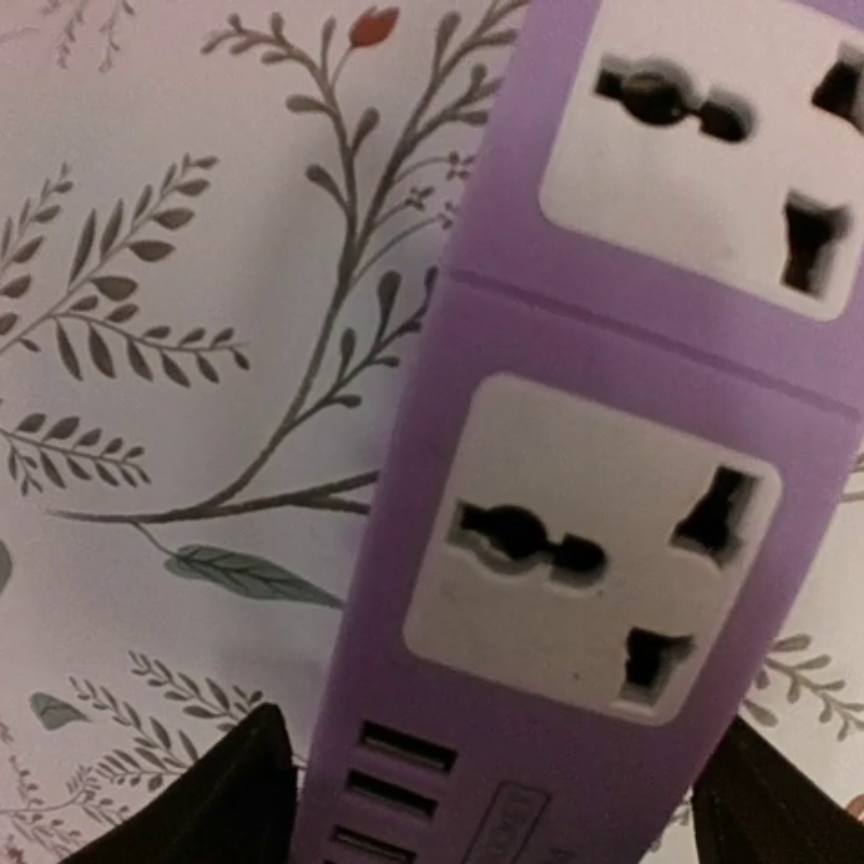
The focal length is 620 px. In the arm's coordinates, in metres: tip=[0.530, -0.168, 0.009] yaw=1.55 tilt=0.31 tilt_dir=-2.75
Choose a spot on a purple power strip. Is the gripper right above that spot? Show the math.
Purple power strip: pixel (442, 768)
Going straight down, the gripper lands at: (492, 744)
Error right in the image: about -0.003 m
Error up in the image: about 0.014 m (as if seen from straight overhead; perspective puts the point's pixel below the landing spot)
Image right, in the arm's axes = (cos(yaw), sin(yaw)) = (cos(1.55), sin(1.55)) = (0.021, 1.000)
Image up, in the arm's axes = (-sin(yaw), cos(yaw)) = (-1.000, 0.021)
Move = error right * image right + error up * image up = -0.003 * (0.021, 1.000) + 0.014 * (-1.000, 0.021) = (-0.014, -0.003) m
Target = tip + move = (0.530, -0.168) + (-0.014, -0.003) = (0.516, -0.171) m
Distance to move = sqrt((-0.014)^2 + (-0.003)^2) = 0.014 m
Lined up (within 0.02 m)? 0.014 < 0.02, so yes
